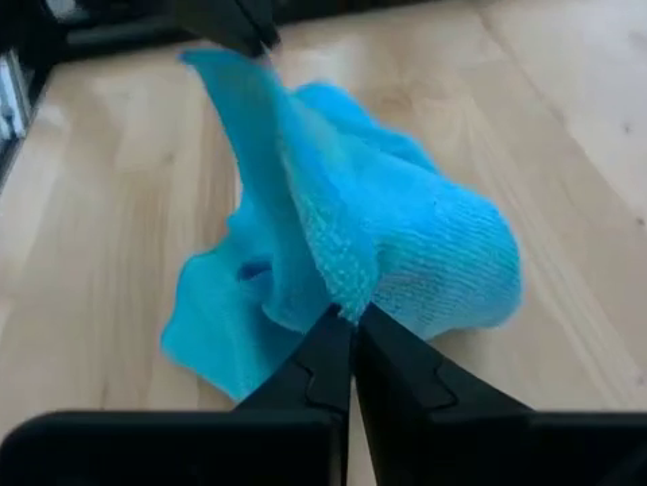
Estimate how far the spot at pixel x=533, y=177 lies from the spot at pixel x=599, y=299 in the physical scene. Tell me briefly.
Straight line: 9.0 centimeters.
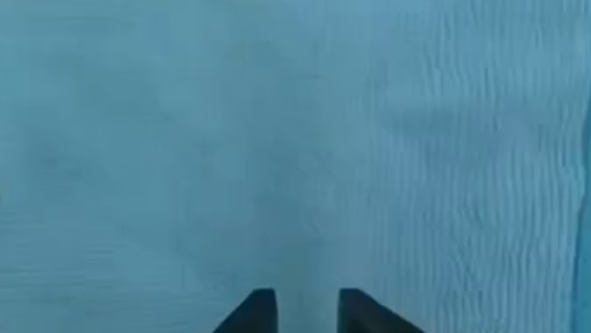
Estimate how far the spot at pixel x=119, y=255 lies from the spot at pixel x=415, y=138 in the physical scene. Tell me briefly.
Straight line: 7.3 centimeters.
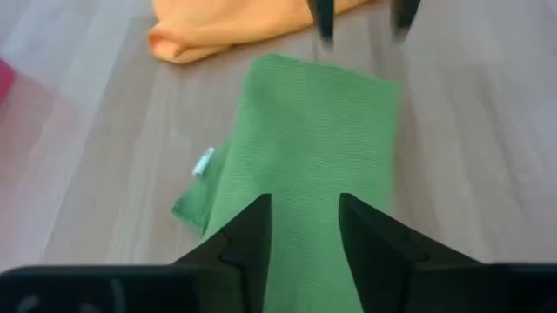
Estimate how far the spot at pixel x=448, y=44 lies from the spot at pixel x=290, y=109 in the physical scene. Tell me briefly.
Straight line: 14.1 centimeters.
